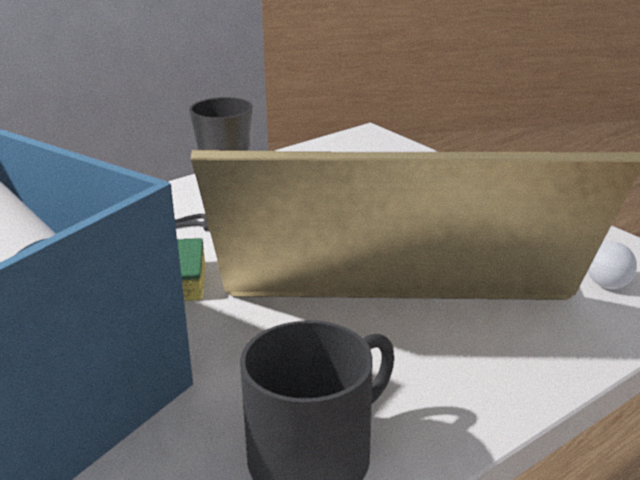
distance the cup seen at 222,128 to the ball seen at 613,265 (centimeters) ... 43.1
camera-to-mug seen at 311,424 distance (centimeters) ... 47.6
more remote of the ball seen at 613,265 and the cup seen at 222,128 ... cup
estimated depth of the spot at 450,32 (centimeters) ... 332.2
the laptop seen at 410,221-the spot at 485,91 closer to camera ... laptop seen at 410,221
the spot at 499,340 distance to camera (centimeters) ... 65.9
